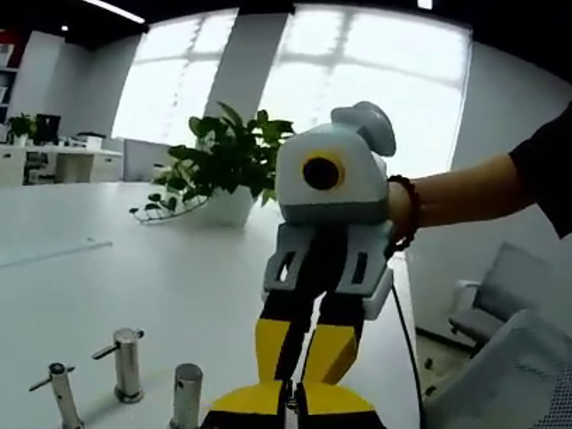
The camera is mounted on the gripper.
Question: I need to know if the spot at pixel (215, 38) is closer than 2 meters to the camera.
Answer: no

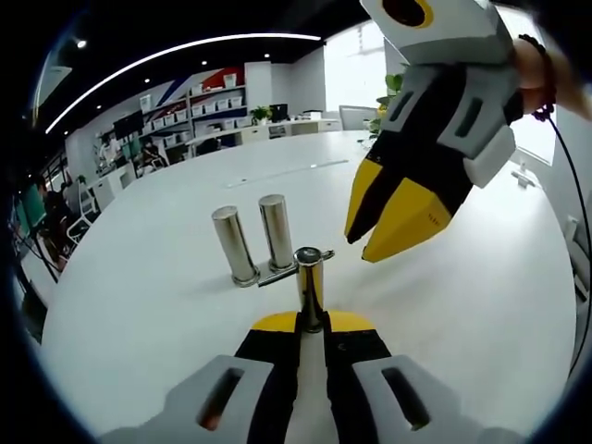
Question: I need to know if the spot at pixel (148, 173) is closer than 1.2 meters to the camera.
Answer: no

